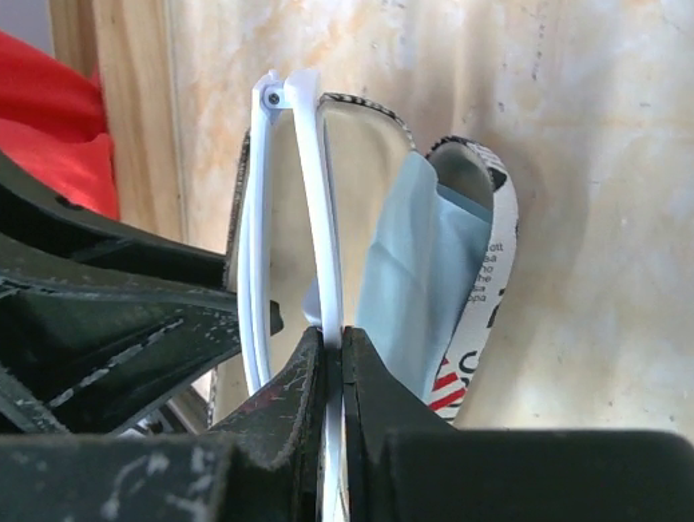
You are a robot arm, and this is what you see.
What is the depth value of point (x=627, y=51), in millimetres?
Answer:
132 mm from the camera.
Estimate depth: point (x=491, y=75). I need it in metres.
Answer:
I'd say 0.167 m.
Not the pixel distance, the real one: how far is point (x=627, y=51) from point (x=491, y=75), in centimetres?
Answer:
About 4.4 cm.
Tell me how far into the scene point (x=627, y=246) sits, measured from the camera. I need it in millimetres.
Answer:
Looks like 137 mm.
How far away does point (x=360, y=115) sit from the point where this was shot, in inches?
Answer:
Its depth is about 6.3 in.
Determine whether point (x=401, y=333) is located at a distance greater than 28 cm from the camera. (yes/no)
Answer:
No.
